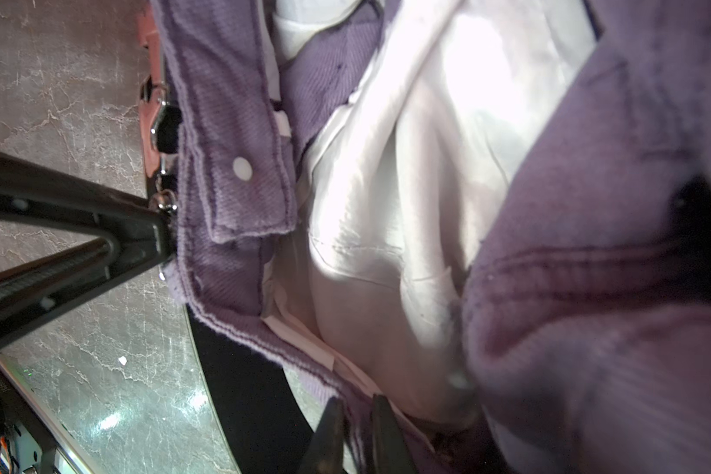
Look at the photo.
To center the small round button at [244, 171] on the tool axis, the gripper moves 1.5 in left and 2.6 in up.
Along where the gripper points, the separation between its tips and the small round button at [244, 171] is 1.5 in.
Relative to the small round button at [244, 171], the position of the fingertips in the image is lower.
